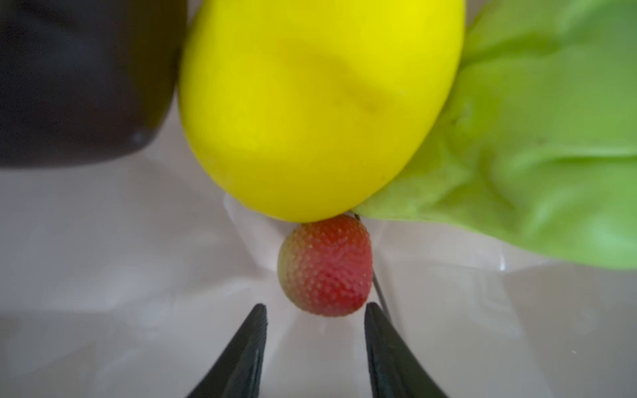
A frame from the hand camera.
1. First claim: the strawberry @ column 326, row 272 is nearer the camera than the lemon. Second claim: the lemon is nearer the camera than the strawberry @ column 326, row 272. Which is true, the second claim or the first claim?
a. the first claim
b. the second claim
b.
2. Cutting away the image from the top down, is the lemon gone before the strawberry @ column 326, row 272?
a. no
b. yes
b.
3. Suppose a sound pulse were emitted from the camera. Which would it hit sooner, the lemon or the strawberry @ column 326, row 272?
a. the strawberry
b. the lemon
b.
